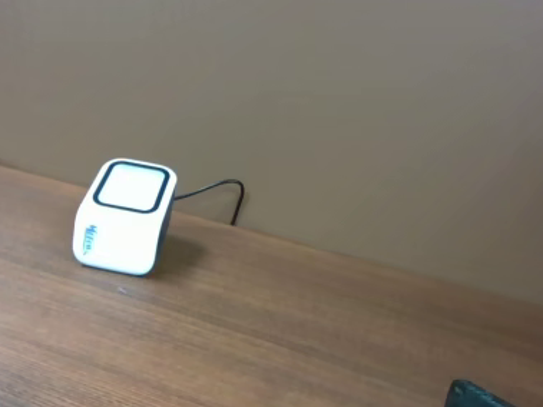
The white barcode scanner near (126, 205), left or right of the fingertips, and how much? 10.1 cm to the left
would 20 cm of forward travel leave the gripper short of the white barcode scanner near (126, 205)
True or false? true
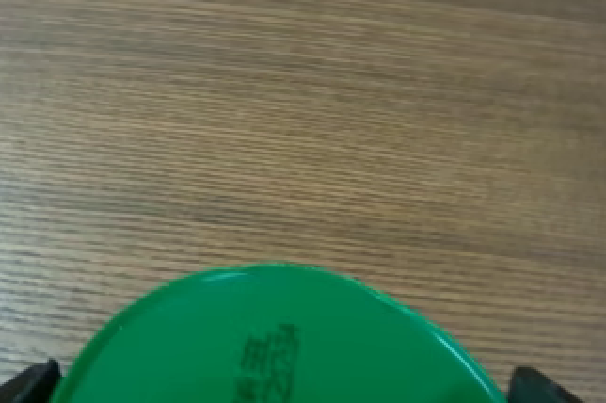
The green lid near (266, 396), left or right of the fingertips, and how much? 0.2 cm to the left
